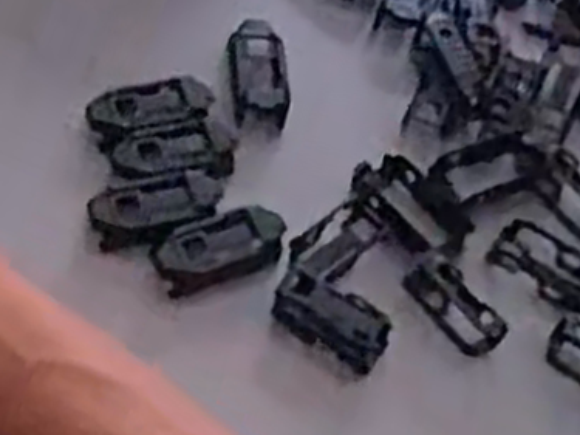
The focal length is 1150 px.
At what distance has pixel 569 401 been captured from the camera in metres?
0.43

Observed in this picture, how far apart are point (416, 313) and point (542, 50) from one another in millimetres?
145

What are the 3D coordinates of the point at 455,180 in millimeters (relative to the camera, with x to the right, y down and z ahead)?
(64, -15, 468)

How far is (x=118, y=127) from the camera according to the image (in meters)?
0.45

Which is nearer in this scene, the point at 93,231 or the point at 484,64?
the point at 93,231

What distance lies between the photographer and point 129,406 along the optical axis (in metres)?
0.32

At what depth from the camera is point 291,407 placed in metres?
0.41

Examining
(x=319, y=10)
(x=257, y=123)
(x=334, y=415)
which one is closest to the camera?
(x=334, y=415)

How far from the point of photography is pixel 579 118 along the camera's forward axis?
499 millimetres

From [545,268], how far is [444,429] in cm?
7.8

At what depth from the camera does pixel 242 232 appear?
0.43 meters

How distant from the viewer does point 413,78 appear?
0.49 meters

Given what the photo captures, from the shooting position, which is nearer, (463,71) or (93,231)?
(93,231)

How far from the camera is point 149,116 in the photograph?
17.67 inches

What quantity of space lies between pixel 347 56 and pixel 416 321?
12.2 centimetres

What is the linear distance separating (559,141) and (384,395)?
0.14 meters

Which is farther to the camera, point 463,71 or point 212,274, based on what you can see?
point 463,71

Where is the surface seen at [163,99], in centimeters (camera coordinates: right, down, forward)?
(-5.0, -4.7, 45.5)

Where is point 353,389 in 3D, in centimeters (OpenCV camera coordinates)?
(2.1, 6.0, 42.1)

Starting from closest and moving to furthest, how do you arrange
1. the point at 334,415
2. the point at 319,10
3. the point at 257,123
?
the point at 334,415
the point at 257,123
the point at 319,10

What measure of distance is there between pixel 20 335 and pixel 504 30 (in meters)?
0.29

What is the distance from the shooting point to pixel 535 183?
1.560 feet

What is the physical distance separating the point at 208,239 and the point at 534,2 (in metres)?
0.20
